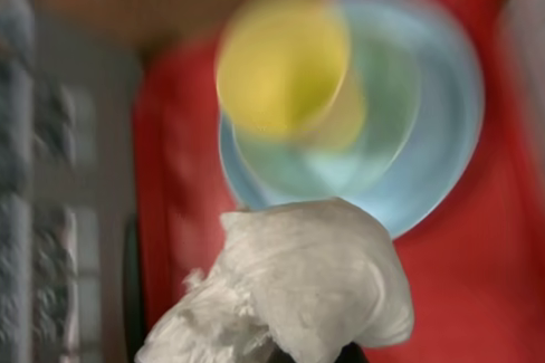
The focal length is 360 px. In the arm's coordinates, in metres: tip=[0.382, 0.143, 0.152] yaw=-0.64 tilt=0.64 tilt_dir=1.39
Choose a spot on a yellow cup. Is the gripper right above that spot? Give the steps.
Yellow cup: pixel (292, 99)
Where the gripper would land: (390, 281)
Error right in the image ≈ -0.037 m
Error up in the image ≈ 0.096 m
Image right, in the arm's axes = (cos(yaw), sin(yaw)) = (cos(-0.64), sin(-0.64)) = (0.802, -0.597)
Image up, in the arm's axes = (-sin(yaw), cos(yaw)) = (0.597, 0.802)
Move = error right * image right + error up * image up = -0.037 * (0.802, -0.597) + 0.096 * (0.597, 0.802) = (0.028, 0.099) m
New position = tip + move = (0.382, 0.143) + (0.028, 0.099) = (0.410, 0.242) m
Length of the move = sqrt(0.028^2 + 0.099^2) = 0.103 m
Lined up (within 0.02 m)? 0.103 >= 0.02, so no
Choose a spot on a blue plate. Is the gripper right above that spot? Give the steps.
Blue plate: pixel (418, 181)
Where the gripper would land: (390, 281)
Error right in the image ≈ 0.021 m
Error up in the image ≈ 0.066 m
Image right, in the arm's axes = (cos(yaw), sin(yaw)) = (cos(-0.64), sin(-0.64)) = (0.802, -0.597)
Image up, in the arm's axes = (-sin(yaw), cos(yaw)) = (0.597, 0.802)
Move = error right * image right + error up * image up = 0.021 * (0.802, -0.597) + 0.066 * (0.597, 0.802) = (0.056, 0.040) m
New position = tip + move = (0.382, 0.143) + (0.056, 0.040) = (0.438, 0.183) m
Length of the move = sqrt(0.056^2 + 0.040^2) = 0.069 m
Lined up (within 0.02 m)? 0.069 >= 0.02, so no
